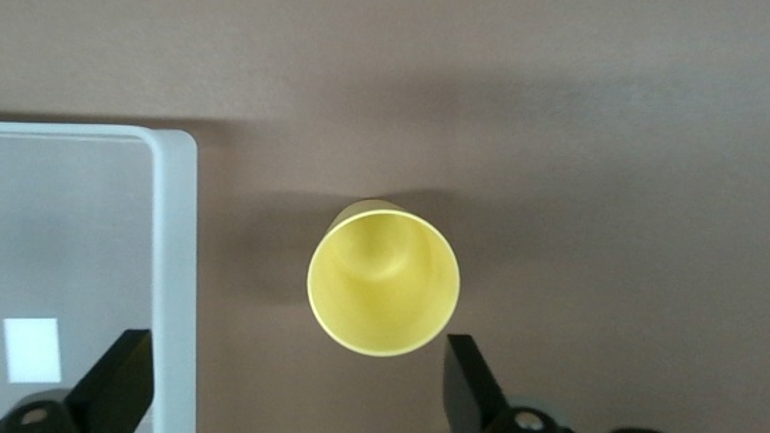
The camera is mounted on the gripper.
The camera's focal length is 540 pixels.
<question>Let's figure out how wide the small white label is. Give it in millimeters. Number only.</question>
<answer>36</answer>
